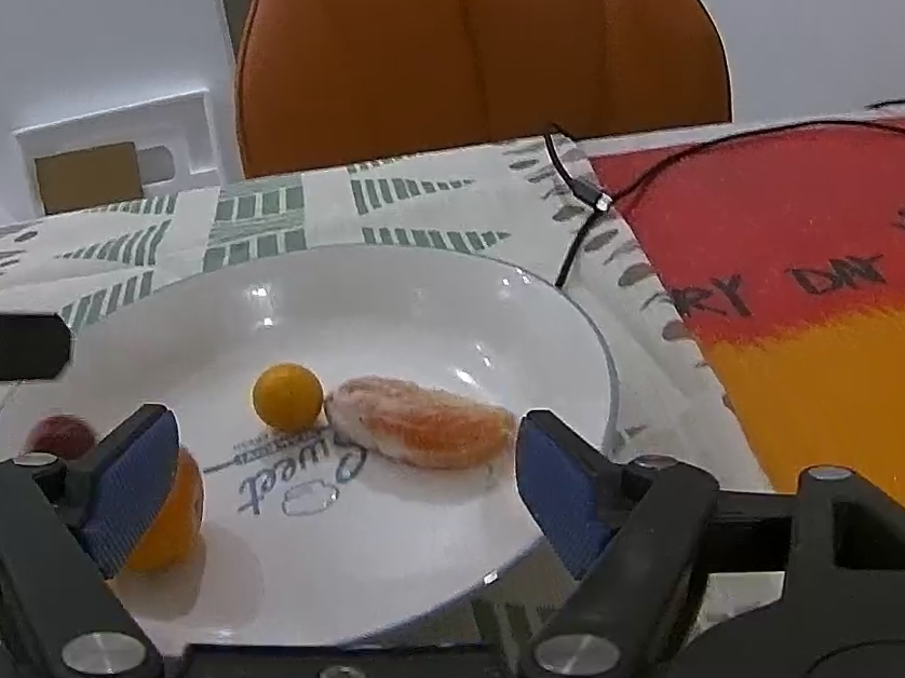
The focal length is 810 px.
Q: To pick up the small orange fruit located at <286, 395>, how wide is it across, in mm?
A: I'd say 25 millimeters.
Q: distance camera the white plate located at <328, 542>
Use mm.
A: Its depth is about 231 millimeters.
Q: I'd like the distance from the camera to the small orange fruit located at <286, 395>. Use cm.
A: Looks like 28 centimeters.
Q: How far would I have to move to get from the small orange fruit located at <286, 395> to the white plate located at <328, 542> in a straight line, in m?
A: About 0.06 meters.
